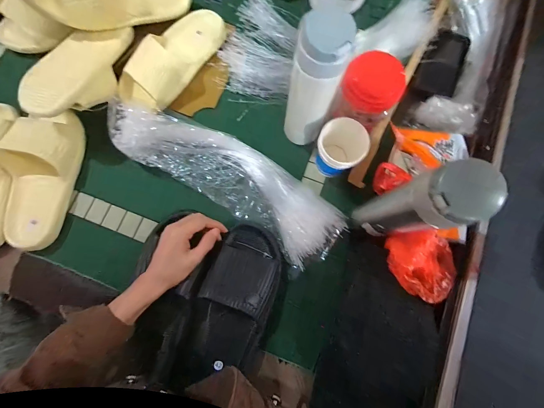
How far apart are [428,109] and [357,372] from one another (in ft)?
1.50

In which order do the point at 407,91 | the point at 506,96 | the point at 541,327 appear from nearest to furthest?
the point at 541,327, the point at 506,96, the point at 407,91

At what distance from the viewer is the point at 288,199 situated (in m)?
0.44

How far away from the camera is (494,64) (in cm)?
47.1

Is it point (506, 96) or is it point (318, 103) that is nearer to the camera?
point (318, 103)

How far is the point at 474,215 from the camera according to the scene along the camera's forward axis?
0.25m

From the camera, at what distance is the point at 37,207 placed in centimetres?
43.8

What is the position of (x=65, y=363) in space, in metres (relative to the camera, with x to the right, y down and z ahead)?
(-0.257, 0.198, 0.322)

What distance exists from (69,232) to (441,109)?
2.206 ft

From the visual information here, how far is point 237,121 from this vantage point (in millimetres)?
490

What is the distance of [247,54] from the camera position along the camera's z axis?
1.646ft

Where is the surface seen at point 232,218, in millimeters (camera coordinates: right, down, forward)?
(-69, 26, 450)

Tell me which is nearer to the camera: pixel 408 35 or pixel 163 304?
pixel 163 304

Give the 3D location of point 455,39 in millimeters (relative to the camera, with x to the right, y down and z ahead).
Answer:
(388, -349, 548)

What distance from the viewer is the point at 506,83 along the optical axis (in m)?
0.43

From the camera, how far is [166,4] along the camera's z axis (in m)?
0.50

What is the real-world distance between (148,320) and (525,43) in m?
0.74

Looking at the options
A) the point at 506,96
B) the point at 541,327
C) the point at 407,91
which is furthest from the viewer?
the point at 407,91

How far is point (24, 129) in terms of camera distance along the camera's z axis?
0.44 m

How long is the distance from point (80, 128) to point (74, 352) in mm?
362

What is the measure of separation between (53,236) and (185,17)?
470mm

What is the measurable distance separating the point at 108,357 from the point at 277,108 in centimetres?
47.2
